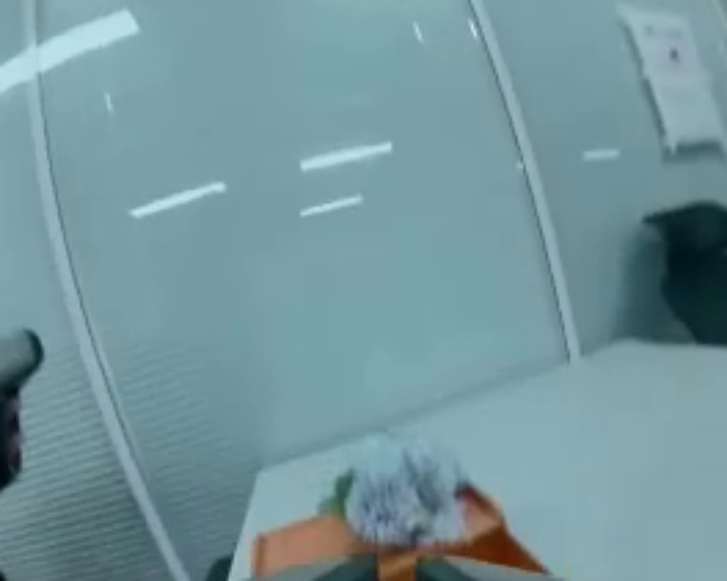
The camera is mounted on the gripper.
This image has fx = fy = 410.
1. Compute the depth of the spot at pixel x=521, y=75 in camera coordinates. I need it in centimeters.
Around 105.9 centimeters
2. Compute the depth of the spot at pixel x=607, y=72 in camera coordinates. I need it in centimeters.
Around 111.5 centimeters
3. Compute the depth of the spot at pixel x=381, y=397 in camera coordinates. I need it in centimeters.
Around 95.8 centimeters
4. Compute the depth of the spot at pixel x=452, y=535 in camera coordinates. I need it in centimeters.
Around 30.1 centimeters
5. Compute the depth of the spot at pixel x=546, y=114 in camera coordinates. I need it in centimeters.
Around 106.8 centimeters
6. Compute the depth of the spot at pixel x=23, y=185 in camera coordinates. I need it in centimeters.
Around 86.3 centimeters
